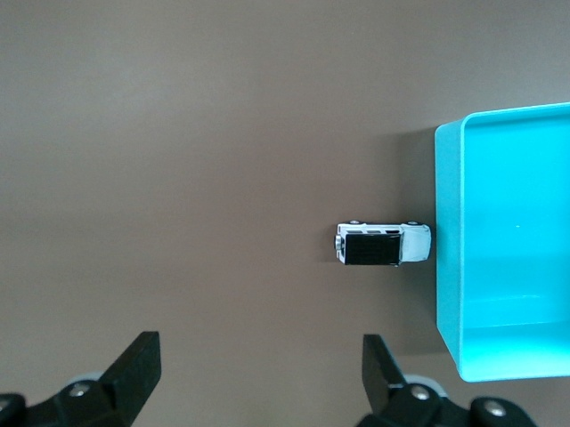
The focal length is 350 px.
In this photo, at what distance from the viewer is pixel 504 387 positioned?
0.53 metres

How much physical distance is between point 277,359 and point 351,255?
0.702 feet

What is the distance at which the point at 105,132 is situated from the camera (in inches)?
18.21

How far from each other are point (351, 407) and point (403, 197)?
0.34 meters

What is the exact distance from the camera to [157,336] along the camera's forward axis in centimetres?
15.3

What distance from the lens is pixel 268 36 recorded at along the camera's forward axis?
0.43 metres

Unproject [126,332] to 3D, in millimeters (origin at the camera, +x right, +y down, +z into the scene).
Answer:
(-248, 181, 527)

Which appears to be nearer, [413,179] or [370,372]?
[370,372]

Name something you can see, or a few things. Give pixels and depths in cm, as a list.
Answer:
- turquoise bin (444, 267): 44.7 cm

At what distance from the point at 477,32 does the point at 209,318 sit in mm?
528

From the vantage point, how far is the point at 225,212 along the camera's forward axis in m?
0.48

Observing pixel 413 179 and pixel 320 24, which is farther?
pixel 413 179

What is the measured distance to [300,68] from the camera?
0.44 metres

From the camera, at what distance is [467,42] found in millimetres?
424

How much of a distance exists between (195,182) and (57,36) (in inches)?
9.94

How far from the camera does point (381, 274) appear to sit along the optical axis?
49.6 cm

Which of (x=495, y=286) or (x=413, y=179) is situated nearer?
(x=413, y=179)

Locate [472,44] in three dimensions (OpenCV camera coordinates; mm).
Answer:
(231, -212, 425)
